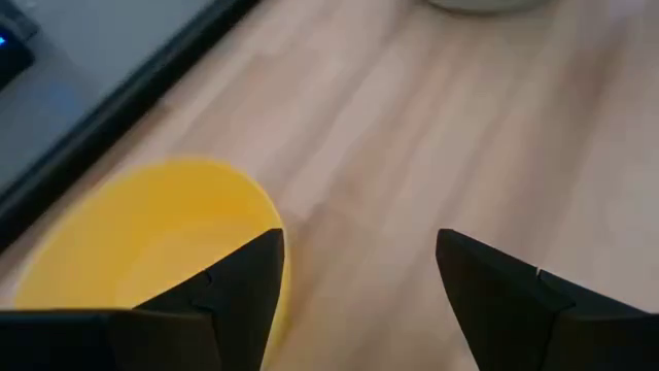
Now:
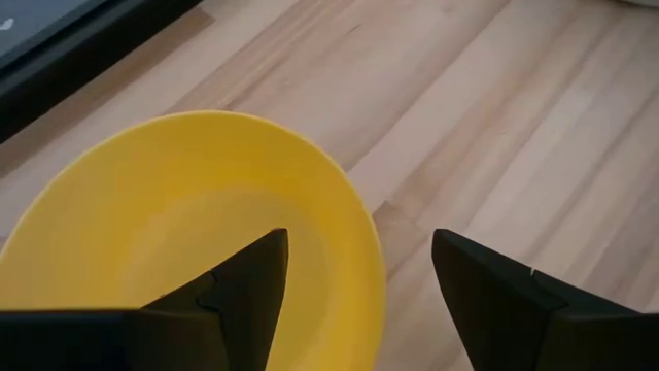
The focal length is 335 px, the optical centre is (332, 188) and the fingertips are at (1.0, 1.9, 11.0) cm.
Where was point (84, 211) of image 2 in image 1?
[81, 257]
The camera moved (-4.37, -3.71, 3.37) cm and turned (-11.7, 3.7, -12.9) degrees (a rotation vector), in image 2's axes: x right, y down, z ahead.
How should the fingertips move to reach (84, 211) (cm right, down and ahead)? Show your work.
Match in image 1: (81, 257)
Lens distortion: small
Corrected for the turn = (81, 257) rotated by (11.7, -3.7, 12.9) degrees = (45, 127)
Shift in y = 127 − 211 = -84 px
Pixels from centre = 127 − 188 = -61 px
Depth = (focal length × move down − pixels from centre × move ahead) ÷ shift = (335 × (-3.71) − (-61) × 3.37) ÷ (-84) = (-1242.85 − (-205.57)) ÷ (-84) = -1037.28 ÷ (-84) = 12.3 cm
Right of the camera = (x − centre x) × depth ÷ focal length = (84 − 332) × 12.3 ÷ 335 = -9.1 cm
Down from the camera = (y − centre y) × depth ÷ focal length = (211 − 188) × 12.3 ÷ 335 = 0.8 cm
From the fingertips = (right, down, depth) − fingertips = (-9.1, 0.8, 12.3) − (1.0, 1.9, 11.0) = (-10.1, -1.1, 1.3) cm
Between the fingers? no
